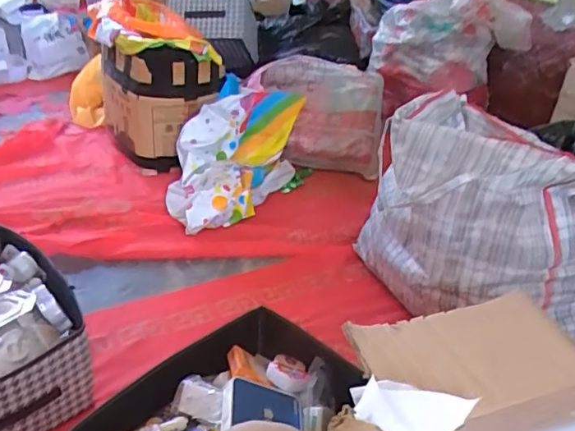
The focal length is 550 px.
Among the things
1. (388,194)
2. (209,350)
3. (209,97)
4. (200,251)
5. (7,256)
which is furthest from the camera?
(209,97)

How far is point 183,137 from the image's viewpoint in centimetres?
176.0

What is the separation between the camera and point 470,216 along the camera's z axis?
1013mm

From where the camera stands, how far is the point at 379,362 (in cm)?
65.9

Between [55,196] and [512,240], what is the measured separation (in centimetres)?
131.1

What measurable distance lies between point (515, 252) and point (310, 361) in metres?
0.420

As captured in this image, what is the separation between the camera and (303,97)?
1.852 m

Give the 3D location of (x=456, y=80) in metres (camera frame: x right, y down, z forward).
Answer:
(0.573, -0.463, 1.965)

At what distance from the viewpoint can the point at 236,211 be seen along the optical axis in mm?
1505

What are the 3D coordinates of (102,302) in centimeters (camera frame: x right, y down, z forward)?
(-44.6, 20.9, 128.6)

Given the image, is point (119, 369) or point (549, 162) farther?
point (119, 369)

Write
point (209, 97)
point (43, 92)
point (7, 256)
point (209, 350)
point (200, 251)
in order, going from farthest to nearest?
point (43, 92)
point (209, 97)
point (200, 251)
point (7, 256)
point (209, 350)

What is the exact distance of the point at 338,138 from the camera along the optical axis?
5.947 ft

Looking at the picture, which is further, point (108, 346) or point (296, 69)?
point (296, 69)

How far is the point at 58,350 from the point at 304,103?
1251mm

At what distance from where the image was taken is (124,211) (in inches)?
61.69

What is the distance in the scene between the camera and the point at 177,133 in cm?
177.8

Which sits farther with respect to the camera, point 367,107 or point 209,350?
point 367,107

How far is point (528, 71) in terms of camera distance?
2.193 m

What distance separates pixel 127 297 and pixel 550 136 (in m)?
1.194

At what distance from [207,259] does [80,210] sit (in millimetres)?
457

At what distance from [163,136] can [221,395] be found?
3.759ft

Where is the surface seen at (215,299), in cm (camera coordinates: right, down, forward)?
(-17.0, 19.7, 128.1)
